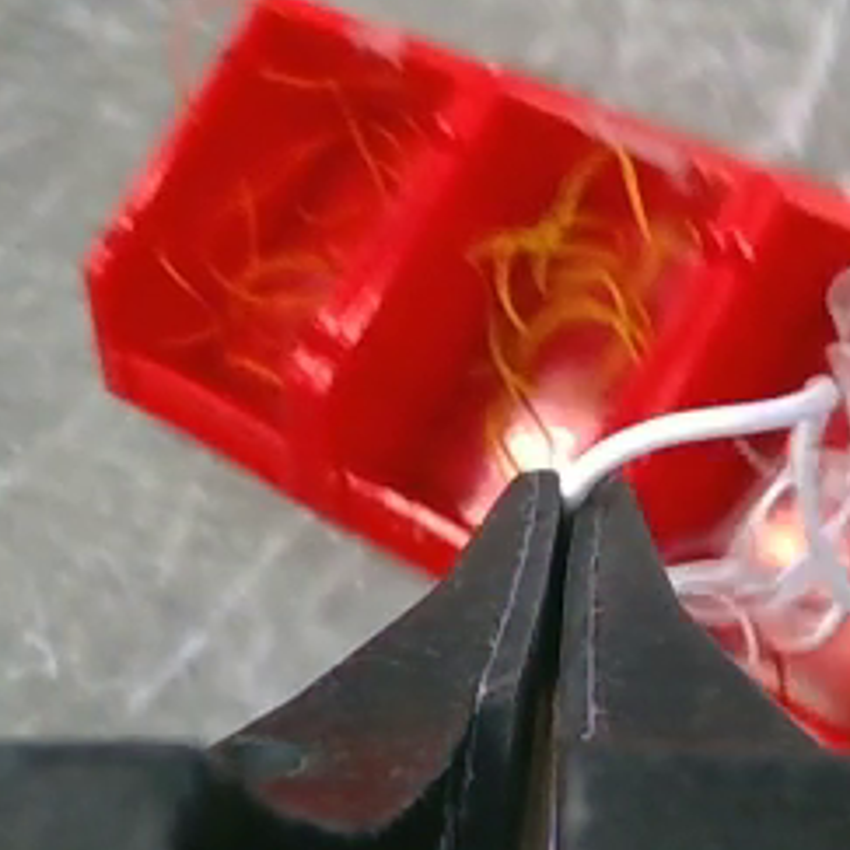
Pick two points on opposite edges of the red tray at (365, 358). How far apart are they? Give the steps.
Real size ~ 18.0 cm
Edges: (430, 567), (592, 101)
Size in pixels = sqrt((592 - 430)**2 + (567 - 101)**2) = 493 px
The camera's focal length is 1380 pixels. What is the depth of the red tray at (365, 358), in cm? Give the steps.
Distance from the camera = focal length * real size / size in pixels = 1380 * 18.0 / 493 = 50.4 cm
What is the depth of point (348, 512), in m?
0.52
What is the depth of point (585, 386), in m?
0.55
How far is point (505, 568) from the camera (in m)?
0.11
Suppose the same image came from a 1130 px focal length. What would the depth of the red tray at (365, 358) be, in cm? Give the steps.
Distance from the camera = focal length * real size / size in pixels = 1130 * 18.0 / 493 = 41.3 cm
